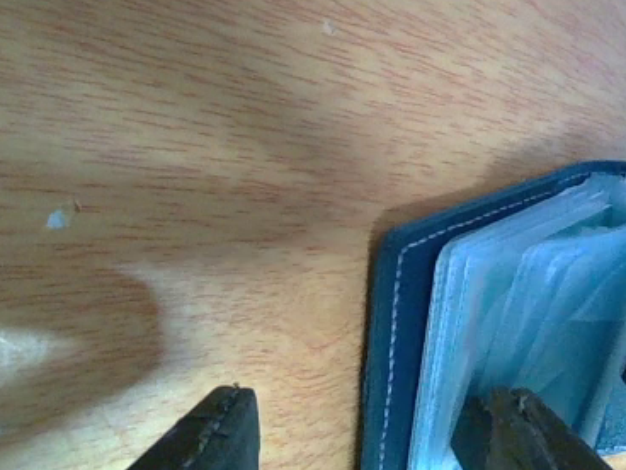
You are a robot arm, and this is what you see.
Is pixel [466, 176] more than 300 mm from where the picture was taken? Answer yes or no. No
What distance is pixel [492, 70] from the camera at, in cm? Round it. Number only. 13
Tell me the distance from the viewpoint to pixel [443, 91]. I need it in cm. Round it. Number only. 12
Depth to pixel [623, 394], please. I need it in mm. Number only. 195
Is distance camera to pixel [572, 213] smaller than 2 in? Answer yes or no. No
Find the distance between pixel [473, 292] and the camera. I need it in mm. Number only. 131
